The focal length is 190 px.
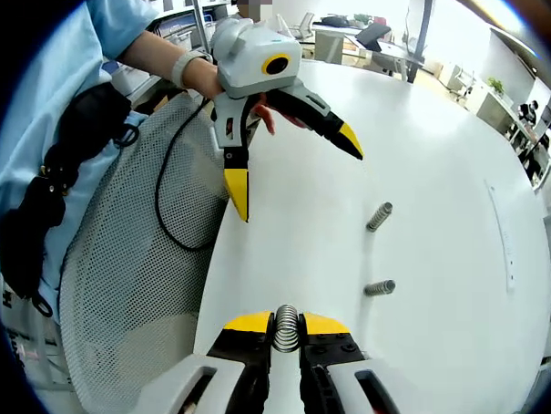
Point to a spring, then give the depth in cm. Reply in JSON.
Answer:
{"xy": [286, 327], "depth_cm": 8.8}

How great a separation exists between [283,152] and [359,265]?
0.213m

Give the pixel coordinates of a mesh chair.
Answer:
[136, 289]

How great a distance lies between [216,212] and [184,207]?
0.056 metres

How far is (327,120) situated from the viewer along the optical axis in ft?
0.654

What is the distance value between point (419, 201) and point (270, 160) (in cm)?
25.5

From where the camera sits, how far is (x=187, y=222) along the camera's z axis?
0.248 meters

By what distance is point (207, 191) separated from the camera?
0.278m

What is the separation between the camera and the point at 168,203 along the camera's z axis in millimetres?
227

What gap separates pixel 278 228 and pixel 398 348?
0.753 ft

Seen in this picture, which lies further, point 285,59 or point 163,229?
point 163,229

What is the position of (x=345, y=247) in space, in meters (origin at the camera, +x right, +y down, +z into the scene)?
(0.089, 0.051, 0.229)

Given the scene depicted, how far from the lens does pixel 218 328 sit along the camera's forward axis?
19.2 cm

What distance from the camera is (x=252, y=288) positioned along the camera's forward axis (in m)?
0.214

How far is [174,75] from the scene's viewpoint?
0.582ft

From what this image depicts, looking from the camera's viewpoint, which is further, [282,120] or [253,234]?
[282,120]

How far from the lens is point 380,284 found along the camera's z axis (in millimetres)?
163

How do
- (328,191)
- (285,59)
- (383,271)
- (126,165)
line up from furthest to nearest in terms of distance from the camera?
(328,191) > (383,271) > (126,165) > (285,59)

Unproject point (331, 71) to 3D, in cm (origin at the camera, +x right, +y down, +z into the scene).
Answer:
(17.7, -45.3, 50.5)
